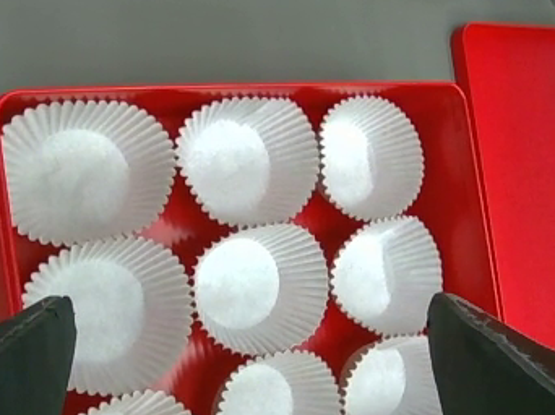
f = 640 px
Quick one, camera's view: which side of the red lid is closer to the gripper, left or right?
left
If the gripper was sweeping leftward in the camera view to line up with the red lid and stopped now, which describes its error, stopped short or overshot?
overshot
